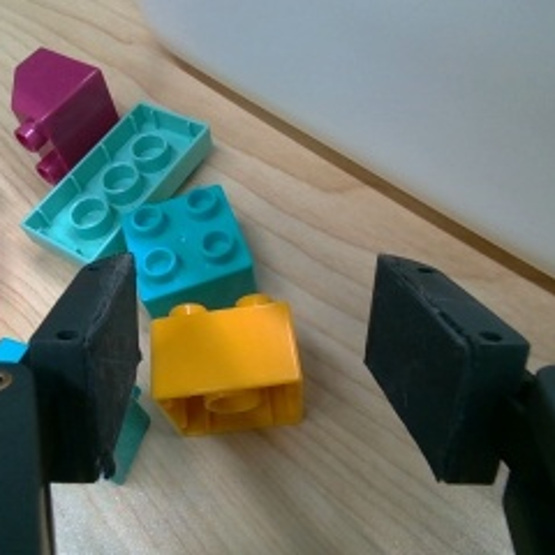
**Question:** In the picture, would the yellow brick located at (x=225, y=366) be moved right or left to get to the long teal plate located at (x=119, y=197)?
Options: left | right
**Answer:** left

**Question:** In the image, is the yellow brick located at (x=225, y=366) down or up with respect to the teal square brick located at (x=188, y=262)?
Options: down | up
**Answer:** down

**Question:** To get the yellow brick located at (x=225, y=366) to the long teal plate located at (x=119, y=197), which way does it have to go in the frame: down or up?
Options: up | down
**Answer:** up

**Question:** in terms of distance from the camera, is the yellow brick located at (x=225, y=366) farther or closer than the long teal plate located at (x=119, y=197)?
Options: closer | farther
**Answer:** closer

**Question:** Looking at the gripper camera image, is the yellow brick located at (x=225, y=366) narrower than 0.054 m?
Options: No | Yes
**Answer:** Yes

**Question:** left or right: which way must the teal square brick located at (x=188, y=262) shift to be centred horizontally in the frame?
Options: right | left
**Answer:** right

